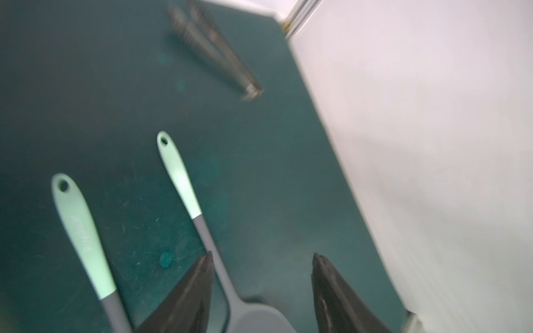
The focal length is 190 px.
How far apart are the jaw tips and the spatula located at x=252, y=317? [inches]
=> 7.4 in
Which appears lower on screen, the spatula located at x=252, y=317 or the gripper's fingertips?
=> the spatula located at x=252, y=317
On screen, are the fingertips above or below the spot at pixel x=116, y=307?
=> above
